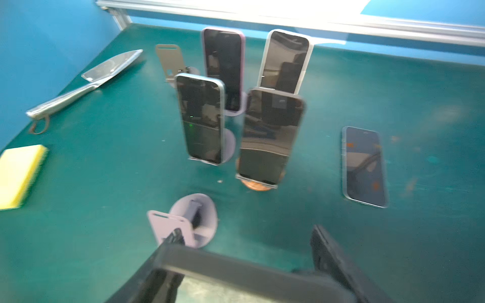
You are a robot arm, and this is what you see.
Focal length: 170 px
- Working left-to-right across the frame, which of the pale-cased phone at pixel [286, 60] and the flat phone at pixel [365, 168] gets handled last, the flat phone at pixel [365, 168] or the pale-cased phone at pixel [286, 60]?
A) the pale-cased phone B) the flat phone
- B
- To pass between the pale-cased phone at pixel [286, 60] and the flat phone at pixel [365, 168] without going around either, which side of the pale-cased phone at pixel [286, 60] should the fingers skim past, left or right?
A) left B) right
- B
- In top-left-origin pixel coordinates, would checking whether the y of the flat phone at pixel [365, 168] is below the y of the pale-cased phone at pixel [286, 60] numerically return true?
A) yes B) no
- B
